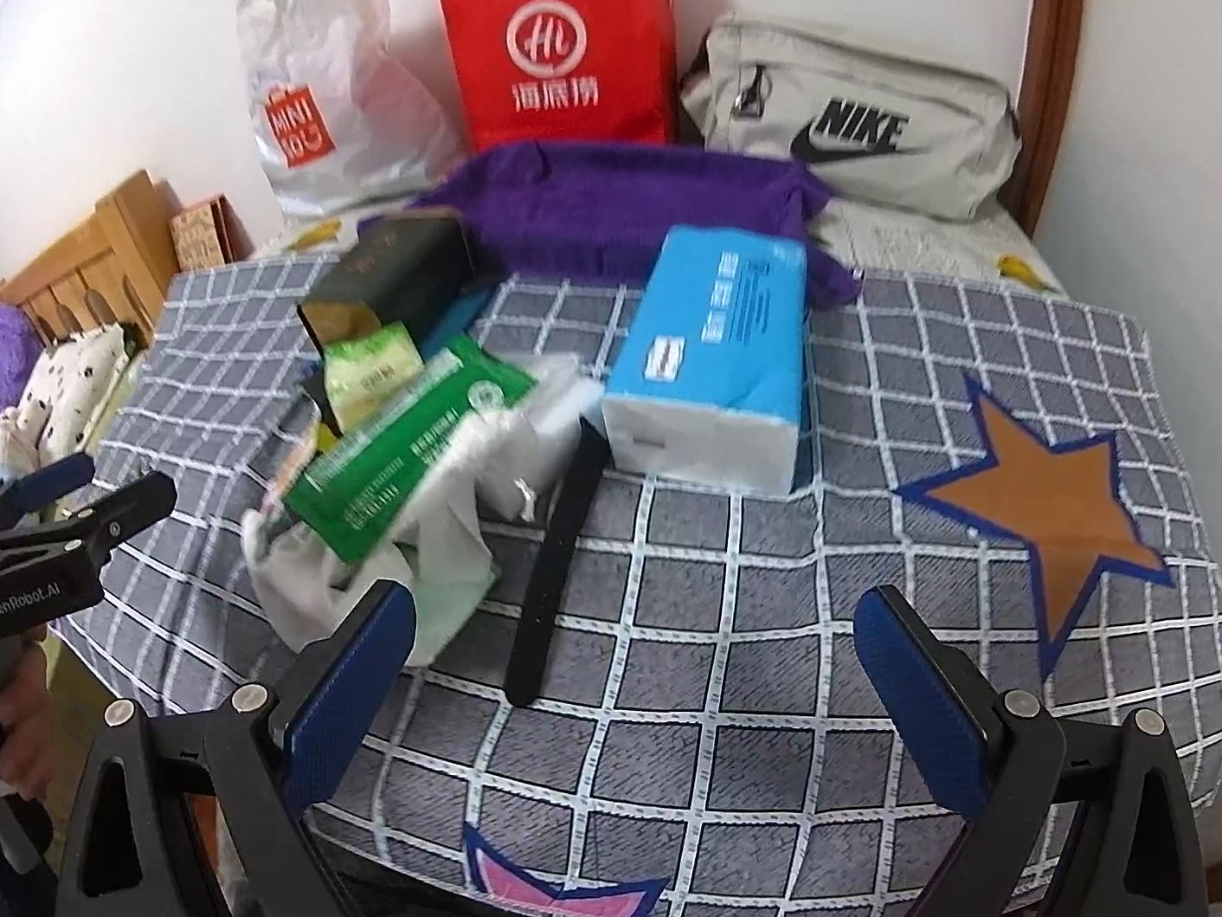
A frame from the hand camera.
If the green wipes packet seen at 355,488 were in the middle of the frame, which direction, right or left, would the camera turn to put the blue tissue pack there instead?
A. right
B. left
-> A
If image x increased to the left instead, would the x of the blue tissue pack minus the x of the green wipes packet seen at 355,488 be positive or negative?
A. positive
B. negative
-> B
